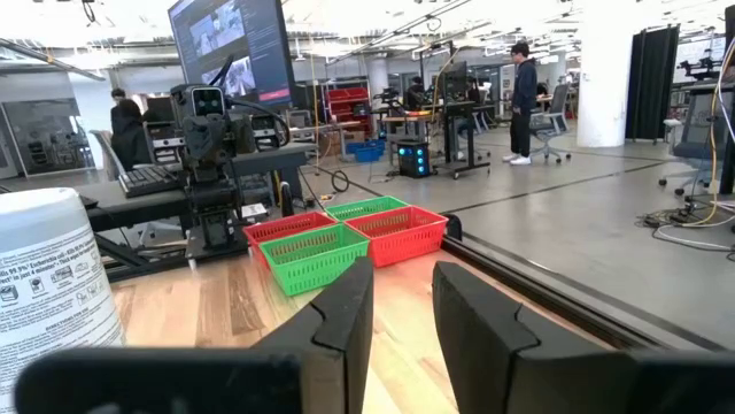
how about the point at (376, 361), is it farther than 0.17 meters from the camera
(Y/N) Y.
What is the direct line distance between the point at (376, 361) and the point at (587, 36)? It comes to 6.78 meters.
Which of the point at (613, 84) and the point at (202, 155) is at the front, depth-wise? The point at (202, 155), it seems.
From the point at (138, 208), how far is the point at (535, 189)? roughly 4.12 meters
